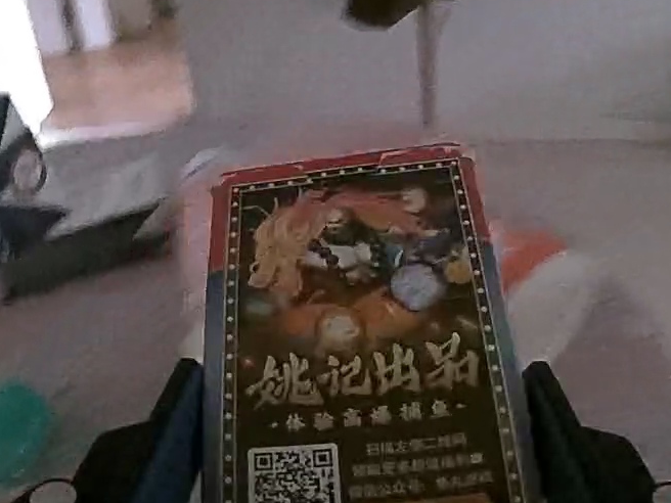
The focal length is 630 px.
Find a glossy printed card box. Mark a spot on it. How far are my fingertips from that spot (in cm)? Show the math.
Where the fingertips would meet: pixel (374, 400), depth ≈ 12.9 cm
Glossy printed card box: pixel (364, 358), depth ≈ 12.1 cm
Ahead = object depth − fingertip depth = 12.1 − 12.9 = -0.8 cm
Right of the fingertips ≈ -0.2 cm
Down from the fingertips ≈ -1.1 cm
Straight-line distance = √(ahead² + right² + down²) = √((-0.8)² + (-0.2)² + (-1.1)²) = 1.4 cm
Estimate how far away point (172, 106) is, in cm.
220.1
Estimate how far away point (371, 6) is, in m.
1.363
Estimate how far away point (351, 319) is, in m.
0.127
